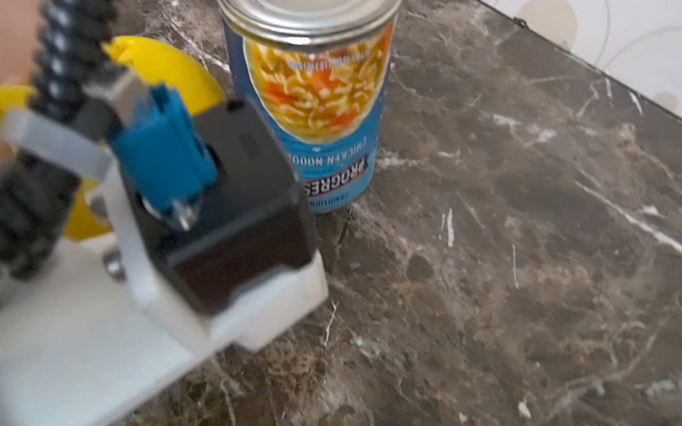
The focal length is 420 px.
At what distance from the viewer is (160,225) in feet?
0.26

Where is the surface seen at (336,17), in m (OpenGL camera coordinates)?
(-0.003, 0.074, -0.186)

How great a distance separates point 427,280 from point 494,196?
0.08 metres

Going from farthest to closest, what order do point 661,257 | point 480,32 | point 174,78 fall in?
point 480,32 → point 661,257 → point 174,78

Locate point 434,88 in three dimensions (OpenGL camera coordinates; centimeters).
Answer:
(6.8, 8.5, -34.0)

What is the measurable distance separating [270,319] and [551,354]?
189mm

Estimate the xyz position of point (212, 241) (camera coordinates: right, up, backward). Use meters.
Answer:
(-0.024, -0.005, -0.077)

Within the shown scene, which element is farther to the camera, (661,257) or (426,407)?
(661,257)

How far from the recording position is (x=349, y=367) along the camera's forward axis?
0.21 meters

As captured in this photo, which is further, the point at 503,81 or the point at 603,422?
the point at 503,81

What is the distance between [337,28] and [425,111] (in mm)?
157

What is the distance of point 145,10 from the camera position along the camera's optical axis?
14.99 inches

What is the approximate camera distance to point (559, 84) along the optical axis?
34.9cm

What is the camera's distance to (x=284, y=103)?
0.674ft

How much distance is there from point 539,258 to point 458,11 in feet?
0.75

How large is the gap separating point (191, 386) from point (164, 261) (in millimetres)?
152

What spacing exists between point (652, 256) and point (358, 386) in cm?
19.2

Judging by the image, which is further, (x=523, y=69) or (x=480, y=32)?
(x=480, y=32)

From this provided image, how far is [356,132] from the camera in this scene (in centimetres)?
22.8

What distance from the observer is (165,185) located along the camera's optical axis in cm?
7.5

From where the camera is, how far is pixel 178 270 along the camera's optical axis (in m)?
0.08

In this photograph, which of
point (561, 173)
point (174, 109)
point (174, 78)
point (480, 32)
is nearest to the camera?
point (174, 109)

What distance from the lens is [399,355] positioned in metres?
0.22
